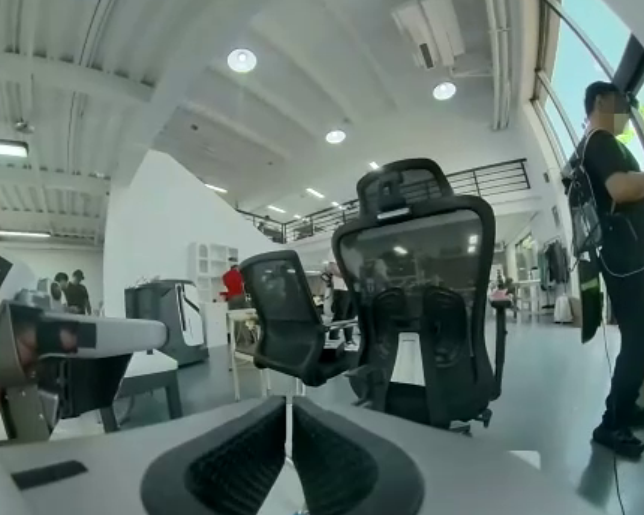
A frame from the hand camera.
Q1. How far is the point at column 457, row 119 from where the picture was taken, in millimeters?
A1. roughly 4774 millimeters

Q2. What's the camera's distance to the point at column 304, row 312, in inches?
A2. roughly 38.2 inches

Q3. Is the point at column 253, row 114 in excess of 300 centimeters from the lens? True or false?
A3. true

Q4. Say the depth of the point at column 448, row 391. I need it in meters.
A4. roughly 0.565 meters

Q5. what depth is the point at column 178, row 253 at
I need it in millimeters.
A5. roughly 3319 millimeters

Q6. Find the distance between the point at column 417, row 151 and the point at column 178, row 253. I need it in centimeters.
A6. roughly 579.3 centimeters

